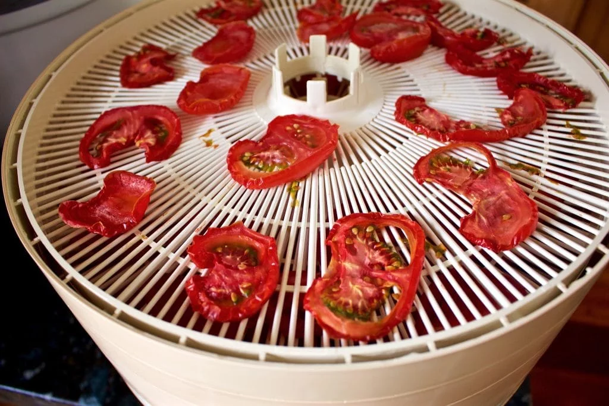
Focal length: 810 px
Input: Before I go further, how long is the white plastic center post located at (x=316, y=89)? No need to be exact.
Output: 7 cm
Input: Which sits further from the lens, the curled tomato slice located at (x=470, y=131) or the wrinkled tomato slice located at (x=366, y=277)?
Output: The curled tomato slice
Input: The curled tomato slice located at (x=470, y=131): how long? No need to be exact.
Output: 8 cm
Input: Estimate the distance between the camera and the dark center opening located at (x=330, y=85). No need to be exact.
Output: 51 cm
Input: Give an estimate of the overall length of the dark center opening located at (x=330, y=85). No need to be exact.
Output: 4 cm
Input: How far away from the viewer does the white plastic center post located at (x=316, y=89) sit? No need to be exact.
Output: 44 cm
